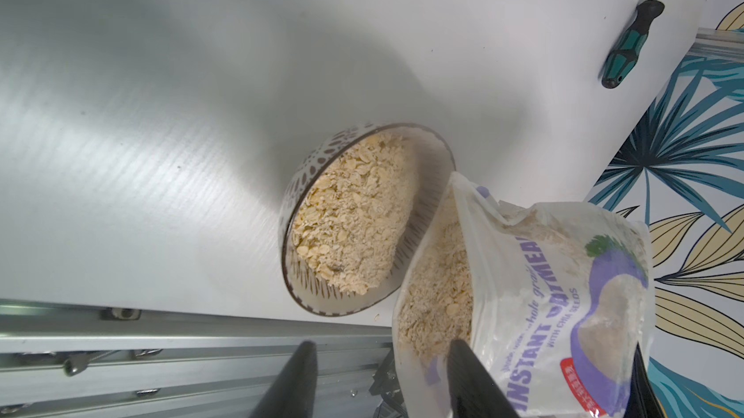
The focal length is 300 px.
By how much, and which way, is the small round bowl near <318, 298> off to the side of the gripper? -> Left: 3.5 cm.
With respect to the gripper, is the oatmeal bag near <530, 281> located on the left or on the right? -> Right.
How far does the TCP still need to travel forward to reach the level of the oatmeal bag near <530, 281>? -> 4.0 cm.
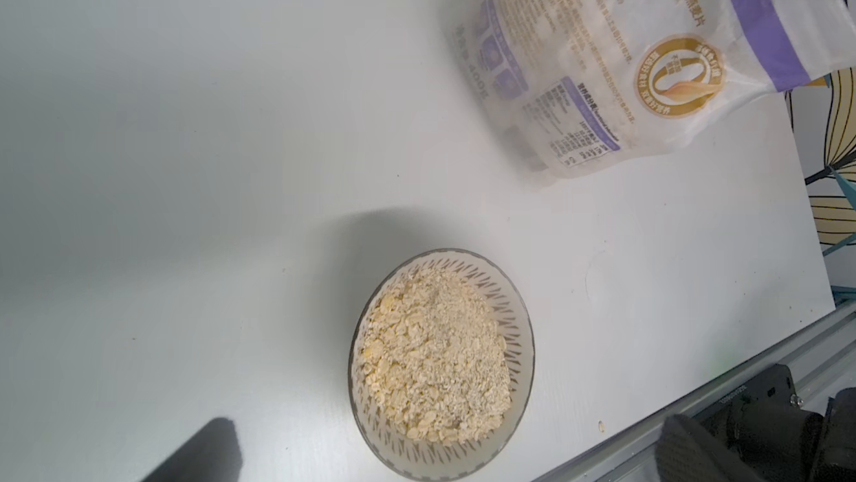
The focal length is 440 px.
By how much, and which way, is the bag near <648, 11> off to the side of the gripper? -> Right: 10.7 cm.
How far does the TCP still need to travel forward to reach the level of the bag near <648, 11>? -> 18.1 cm.
